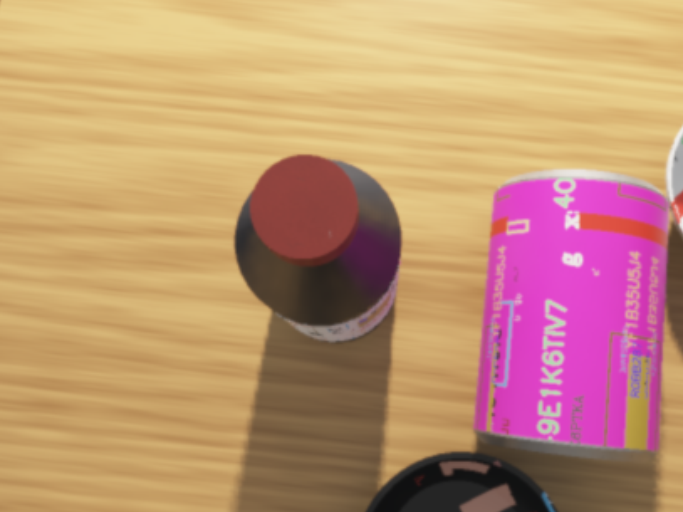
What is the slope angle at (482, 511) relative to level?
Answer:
0 deg.
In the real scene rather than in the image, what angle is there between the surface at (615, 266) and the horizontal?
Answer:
11 deg.
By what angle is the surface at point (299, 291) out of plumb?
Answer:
26 deg.
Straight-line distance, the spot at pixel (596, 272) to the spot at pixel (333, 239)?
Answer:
12.5 cm.
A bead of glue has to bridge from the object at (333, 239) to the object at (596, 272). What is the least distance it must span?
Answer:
3.7 cm.
